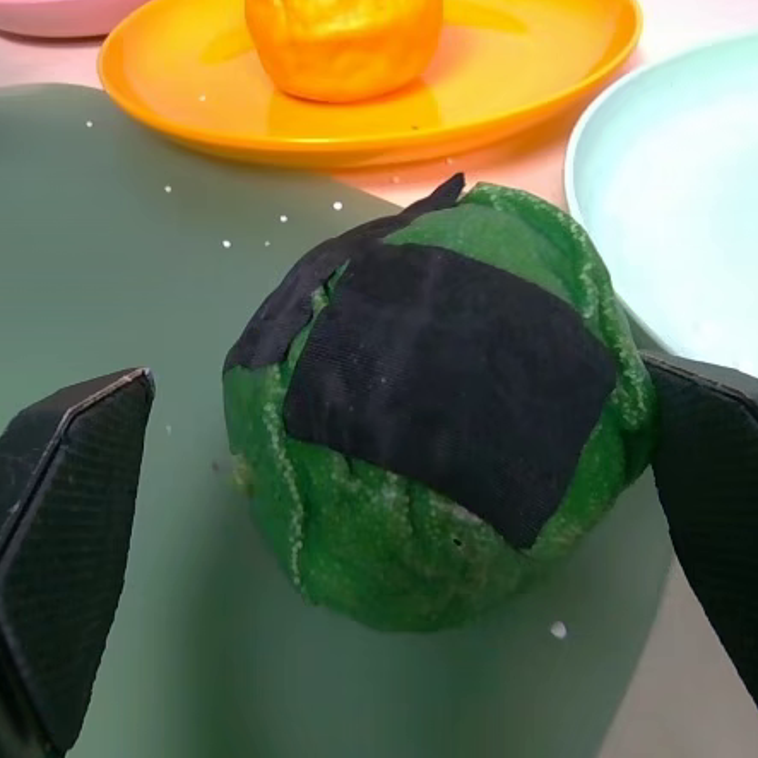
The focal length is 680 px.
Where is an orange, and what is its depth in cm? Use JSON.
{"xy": [341, 9], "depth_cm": 20.9}
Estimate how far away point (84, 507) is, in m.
0.073
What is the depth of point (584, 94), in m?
0.197
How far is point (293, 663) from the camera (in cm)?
10.4
